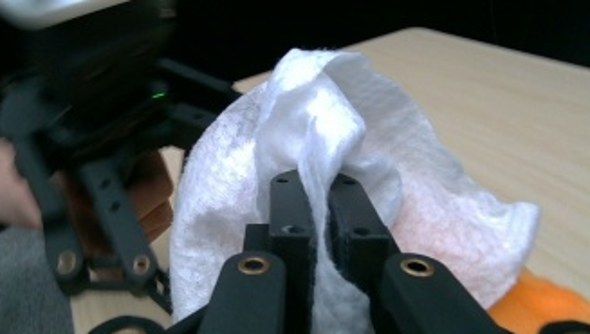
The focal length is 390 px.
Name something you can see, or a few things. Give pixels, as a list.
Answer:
- white wipe [341, 165]

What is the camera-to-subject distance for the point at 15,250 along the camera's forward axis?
50.03 inches

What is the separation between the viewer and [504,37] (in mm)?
1479

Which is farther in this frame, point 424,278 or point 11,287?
point 11,287

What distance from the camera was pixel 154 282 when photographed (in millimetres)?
123

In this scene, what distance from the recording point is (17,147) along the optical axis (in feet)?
0.429

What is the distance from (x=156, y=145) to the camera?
0.552 feet

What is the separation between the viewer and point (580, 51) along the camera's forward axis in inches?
56.66

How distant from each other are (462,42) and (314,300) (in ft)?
2.035

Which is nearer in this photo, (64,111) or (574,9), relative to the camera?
(64,111)

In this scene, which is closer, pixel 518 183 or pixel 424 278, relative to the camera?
pixel 424 278

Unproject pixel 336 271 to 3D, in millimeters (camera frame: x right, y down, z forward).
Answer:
(8, 21, 77)

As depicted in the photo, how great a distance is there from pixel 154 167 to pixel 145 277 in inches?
3.37

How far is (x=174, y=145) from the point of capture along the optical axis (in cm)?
17.0

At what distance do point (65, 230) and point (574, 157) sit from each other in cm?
39.0

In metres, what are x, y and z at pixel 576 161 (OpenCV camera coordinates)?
(0.239, -0.004, 0.346)

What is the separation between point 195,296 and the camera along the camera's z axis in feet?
0.336

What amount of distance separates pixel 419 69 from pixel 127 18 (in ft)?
1.530
